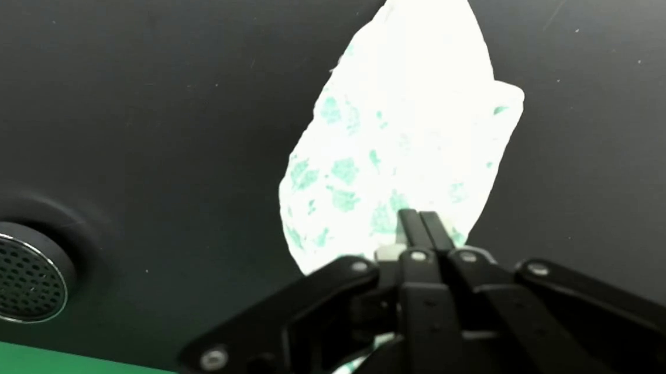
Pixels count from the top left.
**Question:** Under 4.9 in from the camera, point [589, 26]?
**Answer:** Nope.

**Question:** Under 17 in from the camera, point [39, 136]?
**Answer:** Yep.

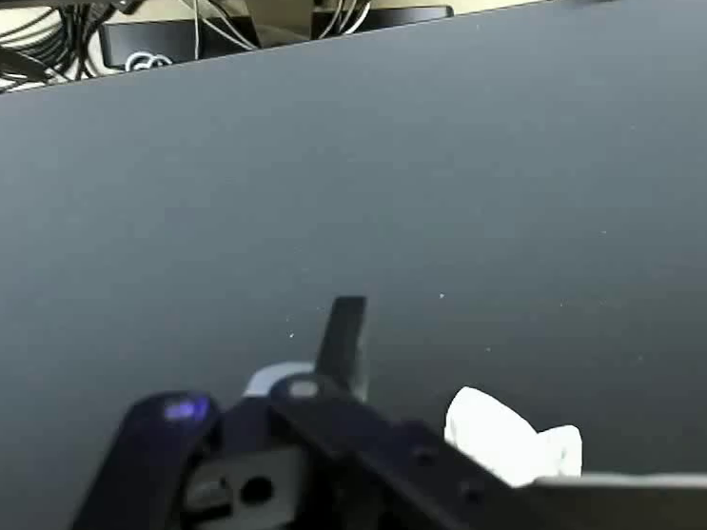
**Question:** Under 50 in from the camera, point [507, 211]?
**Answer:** Yep.

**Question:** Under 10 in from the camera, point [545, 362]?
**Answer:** Nope.

